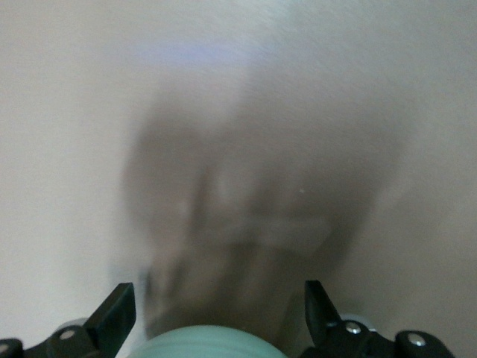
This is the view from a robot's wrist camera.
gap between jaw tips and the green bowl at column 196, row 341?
approx. 3.1 cm
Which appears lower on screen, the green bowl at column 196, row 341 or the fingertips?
the green bowl at column 196, row 341
